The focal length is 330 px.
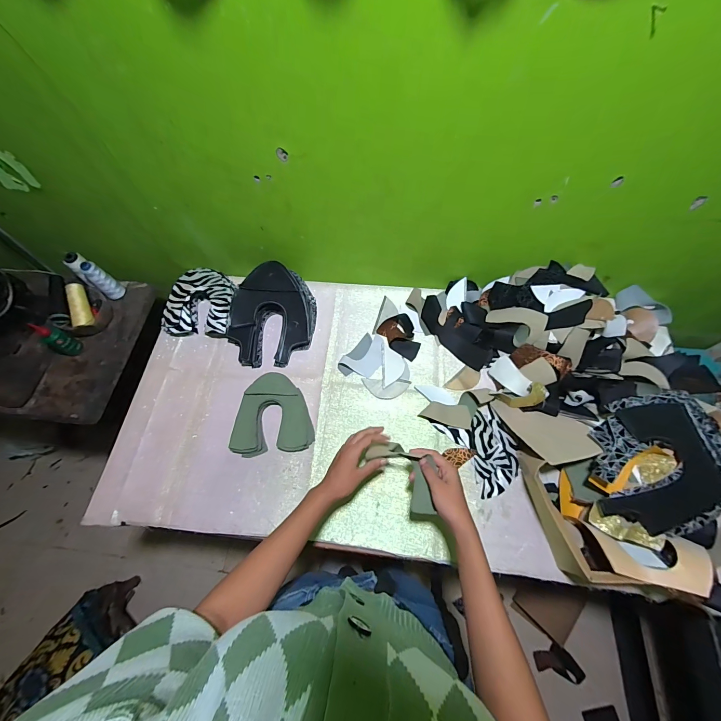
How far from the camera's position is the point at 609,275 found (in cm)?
74.0

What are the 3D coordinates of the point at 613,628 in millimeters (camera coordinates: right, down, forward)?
(874, 926, 1126)

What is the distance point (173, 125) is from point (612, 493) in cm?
95.8

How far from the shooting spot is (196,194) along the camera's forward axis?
27.89 inches

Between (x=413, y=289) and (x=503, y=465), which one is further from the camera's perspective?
(x=413, y=289)

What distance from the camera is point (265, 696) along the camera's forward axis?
0.199m

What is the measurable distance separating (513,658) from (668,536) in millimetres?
348

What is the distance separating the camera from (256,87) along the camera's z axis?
48.1cm

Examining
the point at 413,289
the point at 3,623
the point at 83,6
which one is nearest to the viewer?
the point at 83,6

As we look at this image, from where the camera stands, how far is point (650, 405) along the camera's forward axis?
535mm

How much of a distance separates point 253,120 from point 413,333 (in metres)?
0.507

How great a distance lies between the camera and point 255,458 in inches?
27.04

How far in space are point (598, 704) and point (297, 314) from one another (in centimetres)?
156.6

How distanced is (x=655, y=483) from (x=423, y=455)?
14.54 inches

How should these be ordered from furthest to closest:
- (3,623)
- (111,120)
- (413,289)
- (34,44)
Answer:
(3,623), (413,289), (111,120), (34,44)

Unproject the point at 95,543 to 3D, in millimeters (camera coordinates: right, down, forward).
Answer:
(-1099, 758, 1352)

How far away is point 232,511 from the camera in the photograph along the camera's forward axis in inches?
25.23

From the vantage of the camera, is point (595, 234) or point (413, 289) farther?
point (413, 289)

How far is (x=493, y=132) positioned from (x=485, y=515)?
66.9 cm

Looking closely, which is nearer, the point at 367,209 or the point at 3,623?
the point at 367,209

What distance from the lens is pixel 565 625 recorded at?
109.0 centimetres

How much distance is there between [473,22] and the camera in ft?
1.282

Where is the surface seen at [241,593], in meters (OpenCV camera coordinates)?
(-0.145, 0.284, 0.397)
